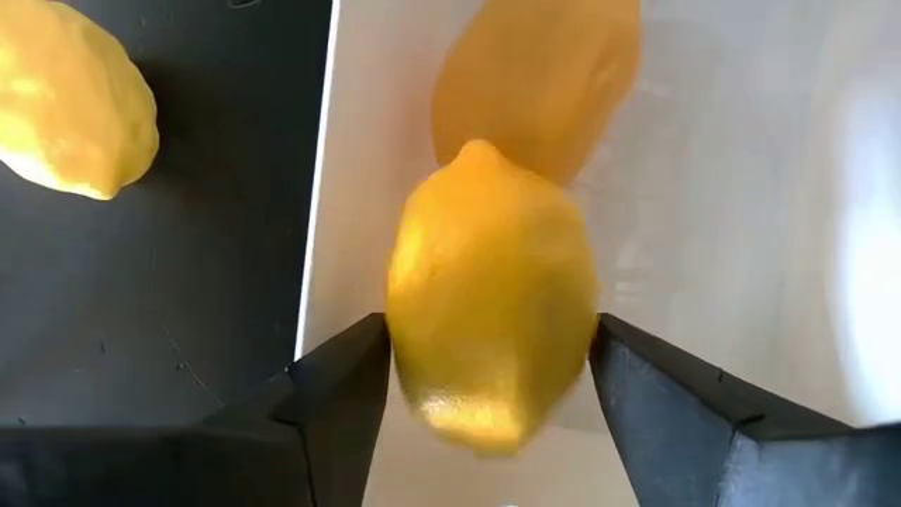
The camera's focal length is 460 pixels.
**Please report the distance between the lens and the yellow lemon at (490, 317). Use cm. No need to be exact.**
9

